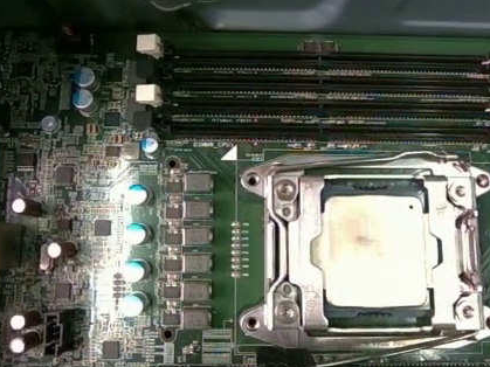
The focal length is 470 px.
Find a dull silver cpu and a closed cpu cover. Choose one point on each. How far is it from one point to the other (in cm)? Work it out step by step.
Dull silver cpu: at (372, 242), depth ≈ 17.6 cm
Closed cpu cover: at (302, 249), depth ≈ 17.6 cm
Difference across the image ≈ 2.7 cm
Depth difference = 17.6 - 17.6 = 0.0 cm
Straight-line distance = √(difference across the image² + depth difference²) = √(2.7² + 0.0²) = 2.7 cm
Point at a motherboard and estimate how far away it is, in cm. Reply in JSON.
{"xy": [52, 189], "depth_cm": 18.3}
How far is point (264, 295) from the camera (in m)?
0.18
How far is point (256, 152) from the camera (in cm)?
18.8
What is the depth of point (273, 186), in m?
0.18
